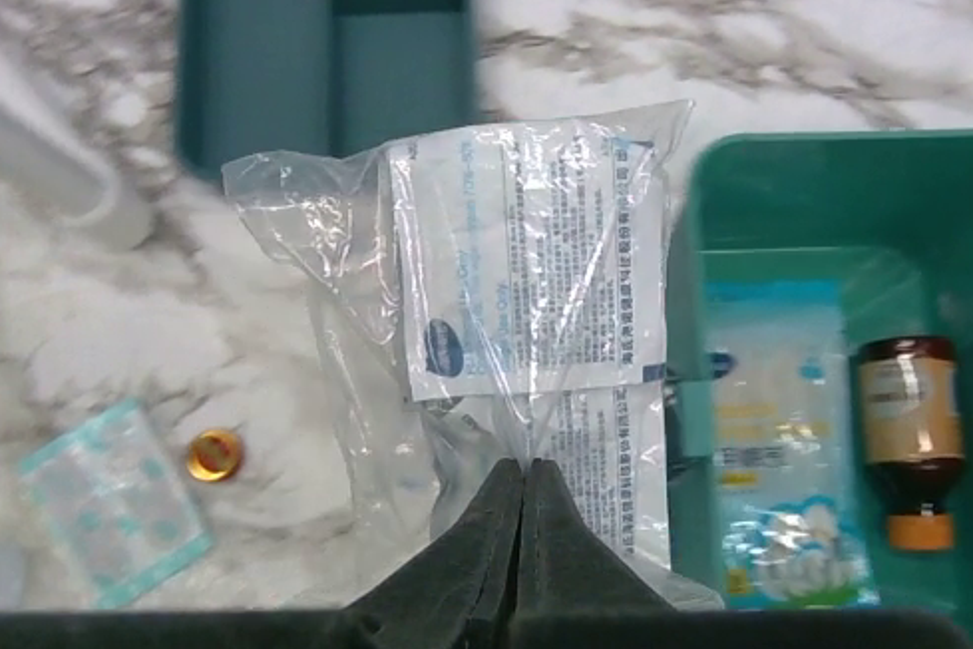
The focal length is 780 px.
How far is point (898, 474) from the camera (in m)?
0.36
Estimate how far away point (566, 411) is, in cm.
14.5
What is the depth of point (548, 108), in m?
0.43
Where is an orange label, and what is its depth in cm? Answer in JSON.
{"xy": [906, 391], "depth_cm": 36.5}
